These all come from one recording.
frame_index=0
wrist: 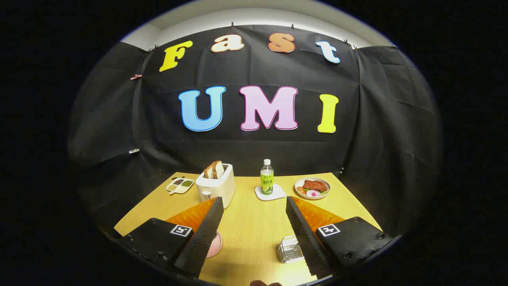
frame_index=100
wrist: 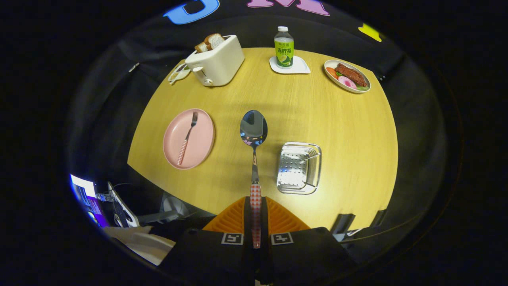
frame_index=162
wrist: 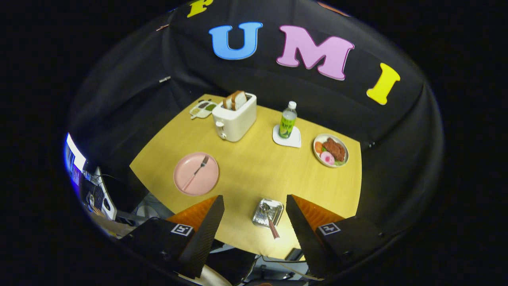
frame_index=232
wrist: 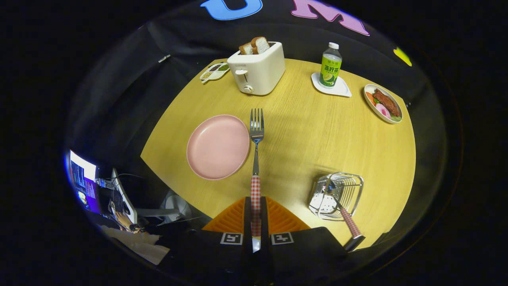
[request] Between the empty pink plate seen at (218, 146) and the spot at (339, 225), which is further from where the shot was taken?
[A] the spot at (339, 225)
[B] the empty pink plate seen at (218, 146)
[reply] [B]
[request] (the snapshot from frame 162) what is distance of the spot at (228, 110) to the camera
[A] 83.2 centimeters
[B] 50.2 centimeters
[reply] [B]
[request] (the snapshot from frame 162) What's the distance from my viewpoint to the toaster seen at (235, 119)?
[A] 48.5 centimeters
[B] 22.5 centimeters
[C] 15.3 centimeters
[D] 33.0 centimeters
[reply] [A]
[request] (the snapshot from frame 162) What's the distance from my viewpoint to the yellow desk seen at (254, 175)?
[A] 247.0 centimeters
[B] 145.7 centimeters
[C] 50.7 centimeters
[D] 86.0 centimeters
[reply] [C]
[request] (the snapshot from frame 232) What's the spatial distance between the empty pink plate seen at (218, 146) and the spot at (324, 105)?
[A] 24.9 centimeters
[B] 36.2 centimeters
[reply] [B]
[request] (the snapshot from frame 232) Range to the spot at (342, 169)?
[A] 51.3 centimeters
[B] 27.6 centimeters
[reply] [B]
